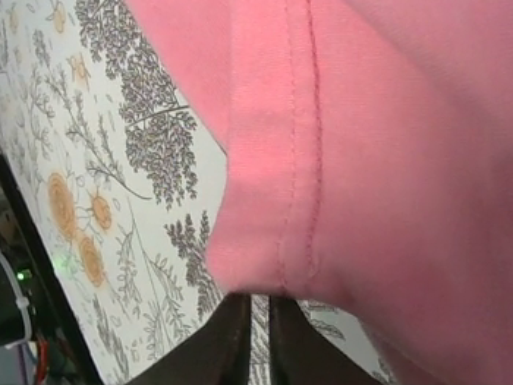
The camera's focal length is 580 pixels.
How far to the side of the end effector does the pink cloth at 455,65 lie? right by 32 millimeters
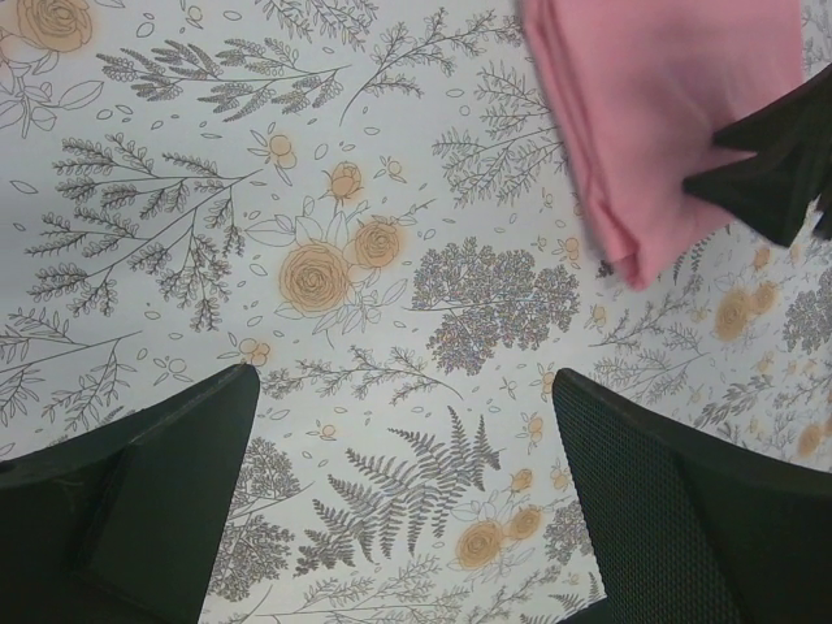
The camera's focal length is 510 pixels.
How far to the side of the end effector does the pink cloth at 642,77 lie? right by 156 millimeters
